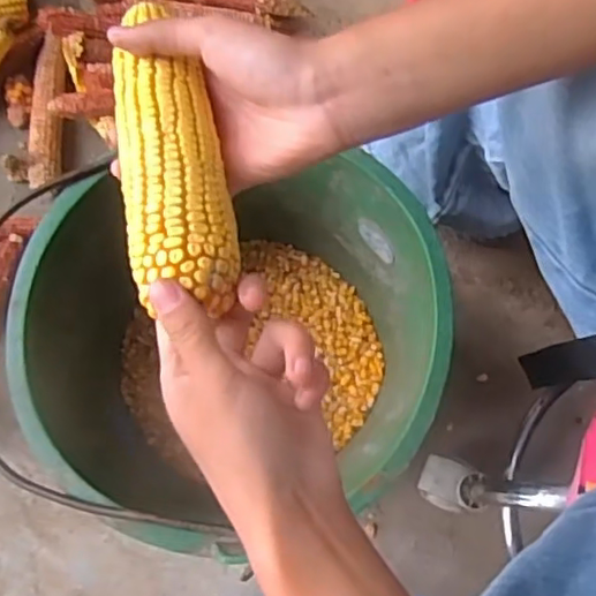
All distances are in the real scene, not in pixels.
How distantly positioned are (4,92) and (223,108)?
1.764 feet

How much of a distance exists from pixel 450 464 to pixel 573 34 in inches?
18.19

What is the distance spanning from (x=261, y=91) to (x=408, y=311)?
0.298 meters

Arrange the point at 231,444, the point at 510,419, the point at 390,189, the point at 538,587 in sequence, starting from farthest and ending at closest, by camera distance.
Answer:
1. the point at 510,419
2. the point at 390,189
3. the point at 538,587
4. the point at 231,444

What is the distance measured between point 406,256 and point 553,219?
0.467 ft

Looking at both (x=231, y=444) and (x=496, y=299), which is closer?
(x=231, y=444)

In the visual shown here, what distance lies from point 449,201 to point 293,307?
0.186m

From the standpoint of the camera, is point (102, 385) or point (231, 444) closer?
point (231, 444)

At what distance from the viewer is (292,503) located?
27.4 centimetres

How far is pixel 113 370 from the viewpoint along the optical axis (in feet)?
2.249

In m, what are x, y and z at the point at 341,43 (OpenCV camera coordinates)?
(0.019, -0.112, 0.307)

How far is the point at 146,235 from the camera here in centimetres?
30.8

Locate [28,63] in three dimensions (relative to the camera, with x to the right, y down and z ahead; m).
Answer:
(-0.309, -0.269, 0.818)

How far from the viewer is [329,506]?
0.938ft

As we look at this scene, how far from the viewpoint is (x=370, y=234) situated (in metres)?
0.586

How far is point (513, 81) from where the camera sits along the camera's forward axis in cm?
31.1

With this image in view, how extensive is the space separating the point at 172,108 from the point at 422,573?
535mm

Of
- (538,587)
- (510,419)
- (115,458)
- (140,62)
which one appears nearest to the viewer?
(140,62)

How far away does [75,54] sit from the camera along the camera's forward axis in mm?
760

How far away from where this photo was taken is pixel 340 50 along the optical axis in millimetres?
307

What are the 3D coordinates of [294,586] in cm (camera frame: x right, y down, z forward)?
(-0.1, 10.6, 26.2)

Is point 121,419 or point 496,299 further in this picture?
point 496,299

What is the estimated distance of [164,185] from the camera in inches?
12.29
